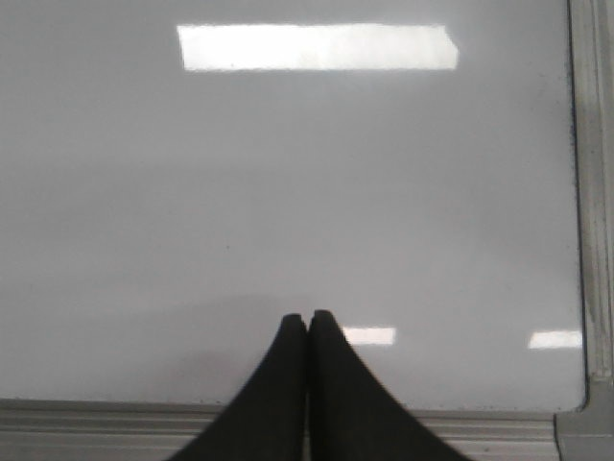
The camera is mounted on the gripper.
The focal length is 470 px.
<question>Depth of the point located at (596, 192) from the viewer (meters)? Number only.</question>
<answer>0.165</answer>
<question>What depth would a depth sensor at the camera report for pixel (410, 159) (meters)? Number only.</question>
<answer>0.162</answer>
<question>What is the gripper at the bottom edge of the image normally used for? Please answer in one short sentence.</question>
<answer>It is normally used for grasping and holding objects.</answer>
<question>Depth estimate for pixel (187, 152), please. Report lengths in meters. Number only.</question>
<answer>0.160</answer>
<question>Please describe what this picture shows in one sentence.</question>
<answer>The picture shows a glossy, pale surface with metal edging along the bottom and right side, bright rectangular light reflections, and the dark fingers of a gripper at the lower edge.</answer>
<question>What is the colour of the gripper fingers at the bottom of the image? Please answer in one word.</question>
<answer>Black</answer>
